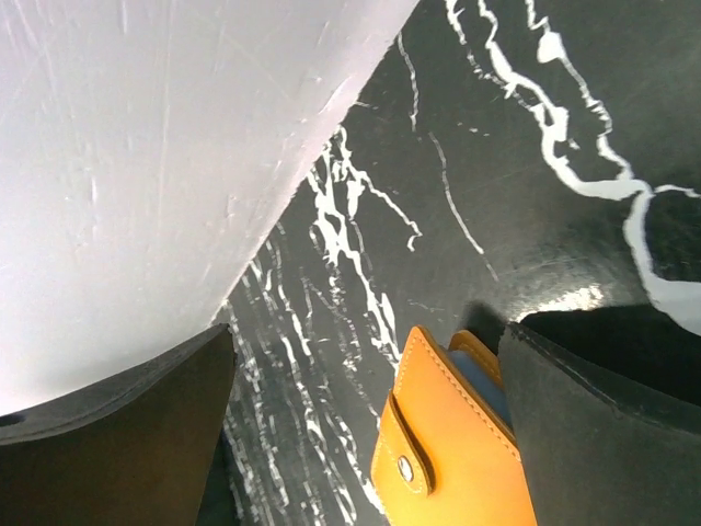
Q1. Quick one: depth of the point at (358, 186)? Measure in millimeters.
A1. Around 212 millimeters

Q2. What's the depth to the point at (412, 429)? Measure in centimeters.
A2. Around 17.2 centimeters

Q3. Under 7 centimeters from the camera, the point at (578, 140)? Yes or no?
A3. No

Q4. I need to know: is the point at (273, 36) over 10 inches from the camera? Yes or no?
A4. No

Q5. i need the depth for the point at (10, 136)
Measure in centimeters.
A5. Around 16.6 centimeters

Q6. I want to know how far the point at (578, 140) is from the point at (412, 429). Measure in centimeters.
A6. Around 11.2 centimeters

